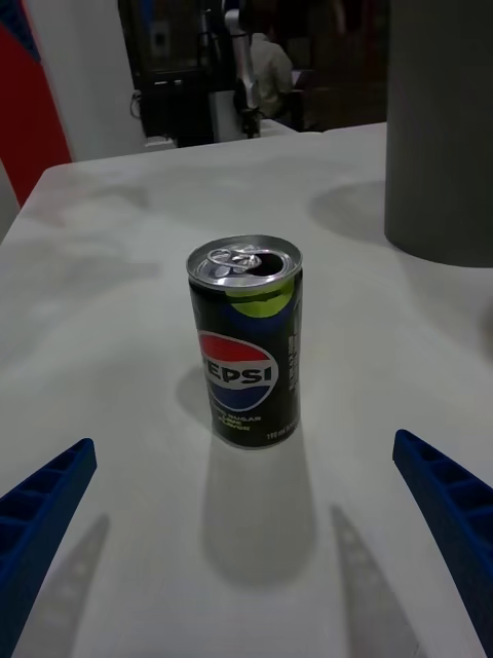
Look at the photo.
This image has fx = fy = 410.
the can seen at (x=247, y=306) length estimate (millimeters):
111
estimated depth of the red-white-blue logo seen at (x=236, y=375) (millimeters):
187
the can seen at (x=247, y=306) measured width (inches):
1.8
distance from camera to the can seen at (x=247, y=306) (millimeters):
165
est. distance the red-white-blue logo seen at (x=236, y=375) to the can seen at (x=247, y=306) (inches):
1.5
